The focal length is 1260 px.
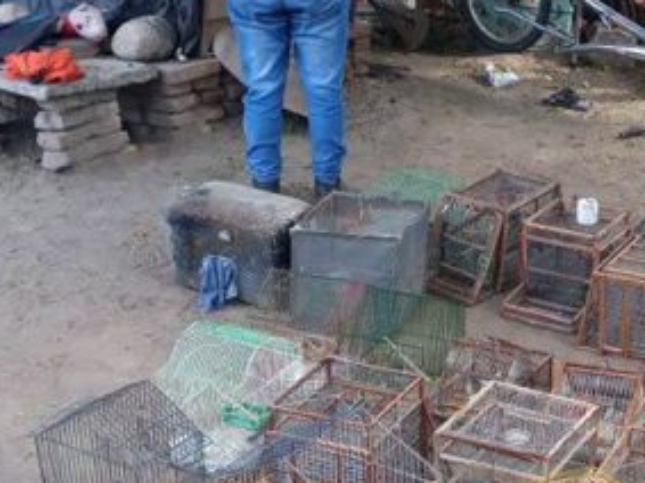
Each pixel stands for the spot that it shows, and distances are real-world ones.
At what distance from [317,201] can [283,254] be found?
405mm

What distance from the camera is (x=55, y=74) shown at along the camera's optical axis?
7.03 metres

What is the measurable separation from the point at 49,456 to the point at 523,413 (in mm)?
1525

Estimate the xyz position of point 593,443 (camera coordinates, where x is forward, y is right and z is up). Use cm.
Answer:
(392, 85, -64)

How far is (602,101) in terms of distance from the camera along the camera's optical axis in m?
8.21

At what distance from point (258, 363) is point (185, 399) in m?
0.29

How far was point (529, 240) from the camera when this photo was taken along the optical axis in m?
5.26

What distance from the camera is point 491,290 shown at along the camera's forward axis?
5.52 m

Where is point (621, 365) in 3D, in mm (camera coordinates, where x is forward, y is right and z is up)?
(4869, 1172, -493)

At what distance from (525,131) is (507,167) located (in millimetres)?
713

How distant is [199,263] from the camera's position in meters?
5.69

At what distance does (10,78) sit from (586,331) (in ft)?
11.9

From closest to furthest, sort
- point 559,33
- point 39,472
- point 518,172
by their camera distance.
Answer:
point 39,472 → point 518,172 → point 559,33

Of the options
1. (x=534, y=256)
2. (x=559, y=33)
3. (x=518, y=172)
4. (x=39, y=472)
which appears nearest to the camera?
(x=39, y=472)

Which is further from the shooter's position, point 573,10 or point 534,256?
point 573,10

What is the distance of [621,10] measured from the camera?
368 inches

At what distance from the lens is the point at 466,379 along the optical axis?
4.44m

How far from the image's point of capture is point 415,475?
4.00 m

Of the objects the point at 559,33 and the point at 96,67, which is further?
the point at 559,33

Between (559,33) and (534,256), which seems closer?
(534,256)

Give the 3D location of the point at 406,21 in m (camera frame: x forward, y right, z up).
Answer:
(9.46, 0.63, 1.65)

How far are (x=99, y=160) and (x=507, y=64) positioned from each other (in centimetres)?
328

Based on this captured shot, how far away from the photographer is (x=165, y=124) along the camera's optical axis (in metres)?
7.47
